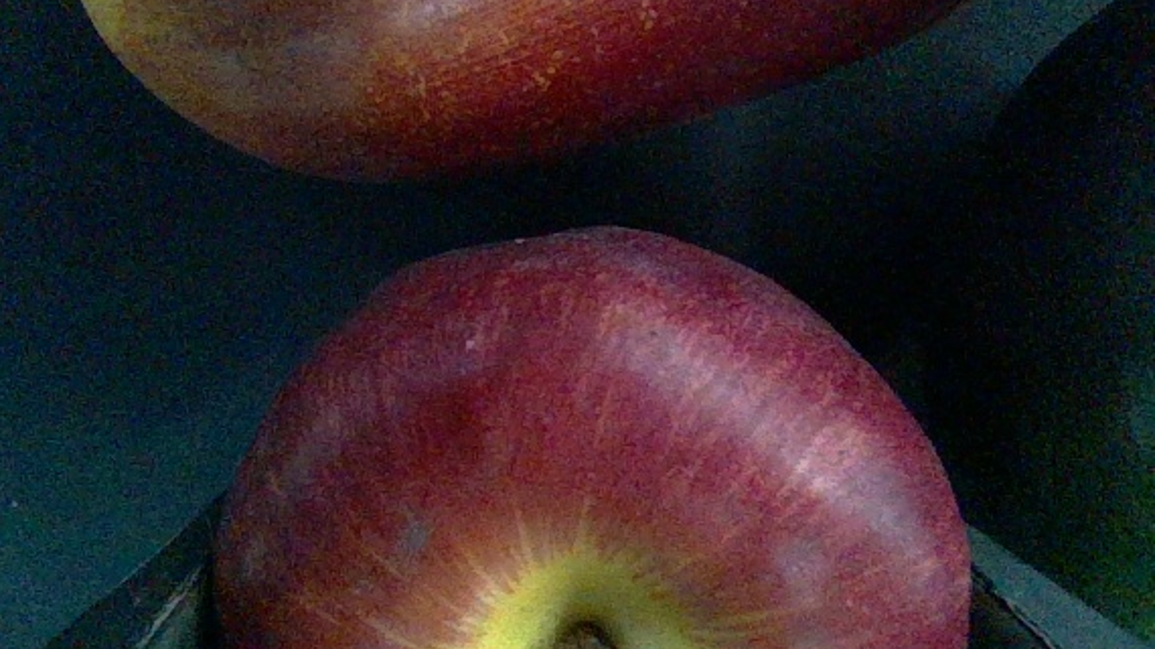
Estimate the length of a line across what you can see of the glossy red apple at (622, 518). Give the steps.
Physical size ≈ 6.5 cm
Edges: (225, 518), (957, 518)
Apparent size = 957 - 225 = 732 px
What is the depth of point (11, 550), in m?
0.14
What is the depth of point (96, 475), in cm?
14.3
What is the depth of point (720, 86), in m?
0.09
